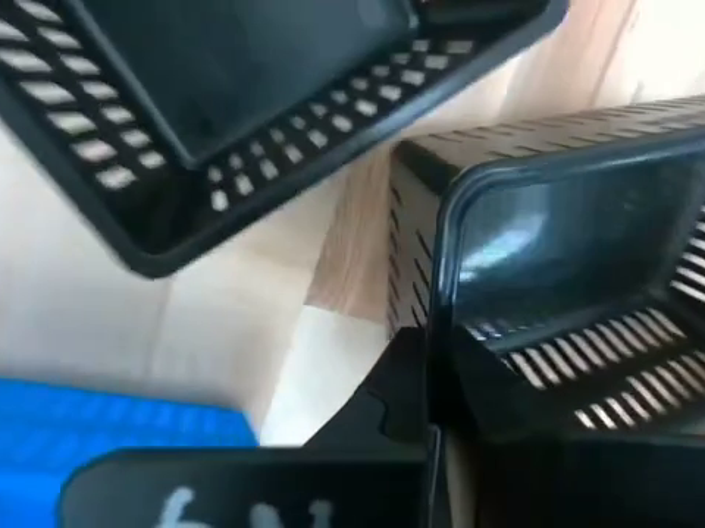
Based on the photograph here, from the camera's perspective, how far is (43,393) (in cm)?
14.8

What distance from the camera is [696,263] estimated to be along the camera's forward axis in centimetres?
19.1

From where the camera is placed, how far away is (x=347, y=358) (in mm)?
178

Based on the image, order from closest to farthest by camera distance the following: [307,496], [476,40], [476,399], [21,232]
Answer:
[307,496], [476,399], [476,40], [21,232]

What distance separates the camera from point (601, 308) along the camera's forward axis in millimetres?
198

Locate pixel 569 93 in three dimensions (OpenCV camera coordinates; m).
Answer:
(0.078, -0.061, 0.168)

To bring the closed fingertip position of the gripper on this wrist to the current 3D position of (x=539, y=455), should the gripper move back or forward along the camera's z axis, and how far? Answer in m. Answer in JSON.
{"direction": "back", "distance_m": 0.057}

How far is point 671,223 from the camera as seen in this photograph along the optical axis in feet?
0.62

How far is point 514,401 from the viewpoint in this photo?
2.72 inches

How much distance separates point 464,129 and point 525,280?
0.208 ft

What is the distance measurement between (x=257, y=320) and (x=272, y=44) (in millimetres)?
90

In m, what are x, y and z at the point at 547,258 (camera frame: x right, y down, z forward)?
(0.076, -0.002, 0.183)

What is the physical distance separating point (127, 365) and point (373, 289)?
3.47 inches

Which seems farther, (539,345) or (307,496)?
(539,345)

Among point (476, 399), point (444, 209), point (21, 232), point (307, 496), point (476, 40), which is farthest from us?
point (21, 232)

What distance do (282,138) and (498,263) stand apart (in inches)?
3.67

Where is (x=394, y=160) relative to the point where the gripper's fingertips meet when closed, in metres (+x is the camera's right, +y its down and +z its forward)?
(-0.001, -0.051, 0.040)

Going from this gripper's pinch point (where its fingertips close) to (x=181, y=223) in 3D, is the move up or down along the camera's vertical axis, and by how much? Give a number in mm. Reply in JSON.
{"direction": "up", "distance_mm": 29}

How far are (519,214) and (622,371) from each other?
0.07m

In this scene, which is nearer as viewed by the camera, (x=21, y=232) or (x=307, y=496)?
(x=307, y=496)

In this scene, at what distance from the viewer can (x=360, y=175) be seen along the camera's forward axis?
0.529 feet

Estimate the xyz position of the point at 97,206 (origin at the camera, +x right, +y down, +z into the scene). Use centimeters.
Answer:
(-5.4, -1.2, 10.3)

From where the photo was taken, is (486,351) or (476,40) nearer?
(486,351)

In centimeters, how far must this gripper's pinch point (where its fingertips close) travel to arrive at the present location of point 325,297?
6.6

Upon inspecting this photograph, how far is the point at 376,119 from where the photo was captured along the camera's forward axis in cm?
10.8

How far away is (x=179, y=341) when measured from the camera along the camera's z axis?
164 mm
